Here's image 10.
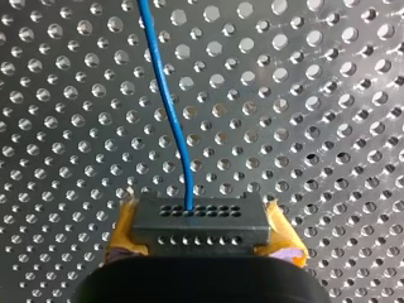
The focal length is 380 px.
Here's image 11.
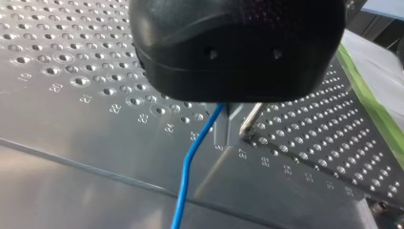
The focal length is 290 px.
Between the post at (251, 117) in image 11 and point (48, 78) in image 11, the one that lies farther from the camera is the post at (251, 117) in image 11.
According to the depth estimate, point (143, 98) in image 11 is 22 cm from the camera.
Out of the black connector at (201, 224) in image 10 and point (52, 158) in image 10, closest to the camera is the black connector at (201, 224) in image 10.
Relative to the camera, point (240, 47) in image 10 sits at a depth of 24 cm.
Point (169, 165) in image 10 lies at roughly 28 cm from the camera.
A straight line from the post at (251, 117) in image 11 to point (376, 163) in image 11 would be 16 cm long.
